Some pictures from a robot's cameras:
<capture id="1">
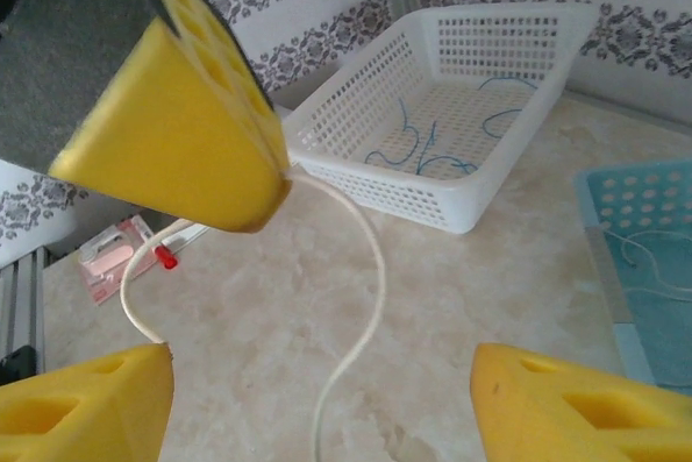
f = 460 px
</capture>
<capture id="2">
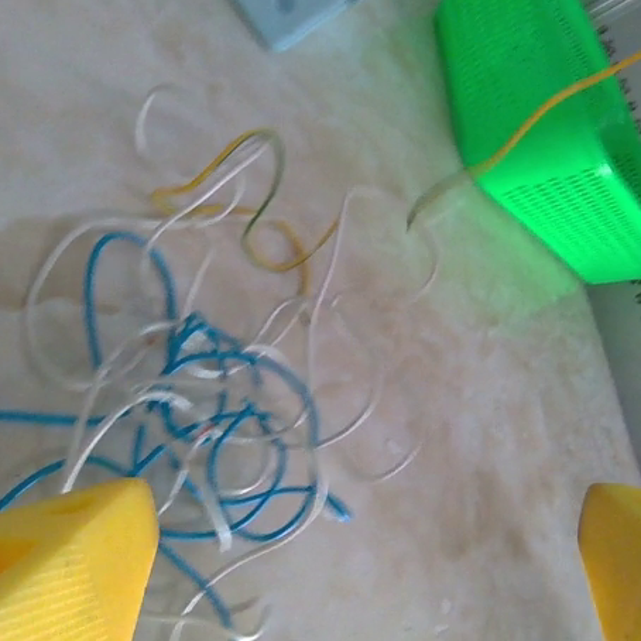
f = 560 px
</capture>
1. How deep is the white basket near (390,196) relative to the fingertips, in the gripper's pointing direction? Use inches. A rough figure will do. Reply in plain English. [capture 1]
About 14 inches.
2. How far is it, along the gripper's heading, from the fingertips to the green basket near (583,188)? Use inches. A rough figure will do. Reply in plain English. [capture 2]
13 inches in the pointing direction.
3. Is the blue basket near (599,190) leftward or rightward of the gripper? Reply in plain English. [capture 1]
Easy: right.
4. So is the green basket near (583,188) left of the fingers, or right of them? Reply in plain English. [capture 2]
The green basket near (583,188)? right.
